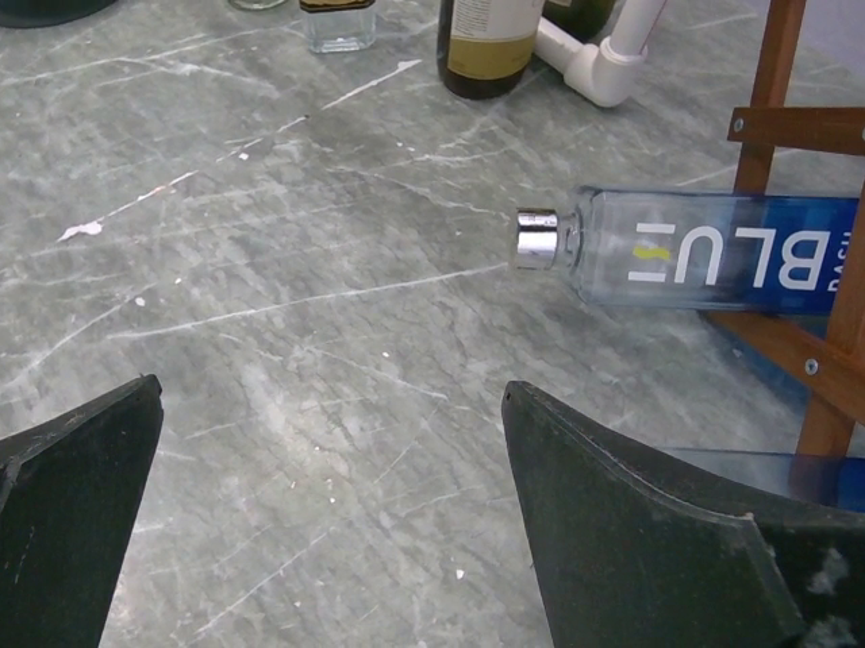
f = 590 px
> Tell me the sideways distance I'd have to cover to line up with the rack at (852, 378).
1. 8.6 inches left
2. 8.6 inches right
2
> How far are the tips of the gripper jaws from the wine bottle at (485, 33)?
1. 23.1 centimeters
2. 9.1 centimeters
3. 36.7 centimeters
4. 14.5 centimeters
3
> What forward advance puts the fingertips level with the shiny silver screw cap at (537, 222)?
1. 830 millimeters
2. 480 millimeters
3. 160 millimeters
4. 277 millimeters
3
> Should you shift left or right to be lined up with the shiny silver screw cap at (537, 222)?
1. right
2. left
1
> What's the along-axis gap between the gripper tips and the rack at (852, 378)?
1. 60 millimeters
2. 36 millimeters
1
